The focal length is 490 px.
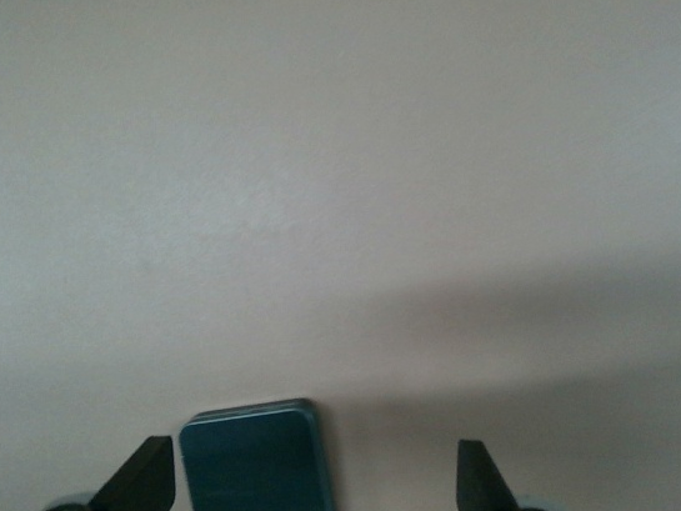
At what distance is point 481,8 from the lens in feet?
0.790

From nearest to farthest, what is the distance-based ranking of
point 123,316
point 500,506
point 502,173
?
1. point 500,506
2. point 502,173
3. point 123,316

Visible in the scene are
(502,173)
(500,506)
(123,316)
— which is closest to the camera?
(500,506)

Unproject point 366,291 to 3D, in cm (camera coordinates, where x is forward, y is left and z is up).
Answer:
(24.9, -1.4, -1.9)

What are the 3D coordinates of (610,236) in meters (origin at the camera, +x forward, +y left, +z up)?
(0.234, -0.133, 0.009)

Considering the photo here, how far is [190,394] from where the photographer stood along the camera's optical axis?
0.260m

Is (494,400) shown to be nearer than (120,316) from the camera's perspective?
Yes

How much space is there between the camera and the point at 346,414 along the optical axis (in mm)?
251

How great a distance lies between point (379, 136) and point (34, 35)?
7.70 inches

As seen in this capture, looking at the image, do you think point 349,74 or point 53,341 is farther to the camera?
point 53,341

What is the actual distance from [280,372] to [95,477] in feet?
0.404

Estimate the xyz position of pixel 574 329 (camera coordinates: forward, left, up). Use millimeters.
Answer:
(237, -117, -37)

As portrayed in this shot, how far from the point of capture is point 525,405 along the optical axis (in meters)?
0.240

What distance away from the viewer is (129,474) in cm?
12.4

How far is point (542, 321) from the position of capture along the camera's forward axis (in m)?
0.239

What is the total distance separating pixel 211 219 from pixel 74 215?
7.8cm

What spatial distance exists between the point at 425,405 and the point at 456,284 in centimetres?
6.5

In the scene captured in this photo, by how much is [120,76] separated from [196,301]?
12.7 cm

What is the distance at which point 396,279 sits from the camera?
0.247 metres

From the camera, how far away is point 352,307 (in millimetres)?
250

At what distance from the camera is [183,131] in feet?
0.851
